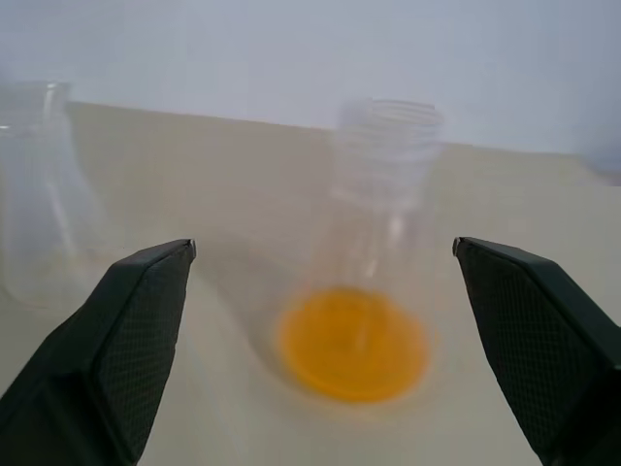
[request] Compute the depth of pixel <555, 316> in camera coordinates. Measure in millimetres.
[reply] approximately 63 mm
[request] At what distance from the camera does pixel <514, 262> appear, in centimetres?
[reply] approximately 7.4 cm
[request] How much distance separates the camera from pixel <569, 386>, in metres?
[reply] approximately 0.060 m
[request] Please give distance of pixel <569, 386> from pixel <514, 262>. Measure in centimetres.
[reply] approximately 2.3 cm
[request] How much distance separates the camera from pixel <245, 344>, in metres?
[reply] approximately 0.237 m
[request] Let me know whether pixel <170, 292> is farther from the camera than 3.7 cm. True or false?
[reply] true
